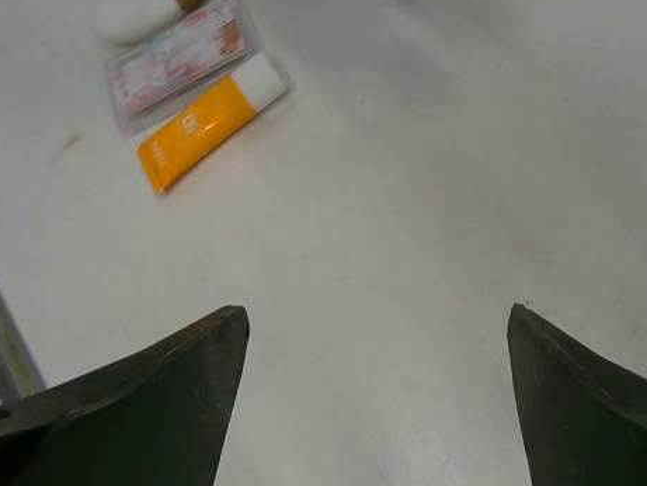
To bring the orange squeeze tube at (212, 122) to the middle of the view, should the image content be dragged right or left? Right.
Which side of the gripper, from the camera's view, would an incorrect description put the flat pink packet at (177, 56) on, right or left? Right.
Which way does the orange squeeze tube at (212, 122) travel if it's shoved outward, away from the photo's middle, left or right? Left.
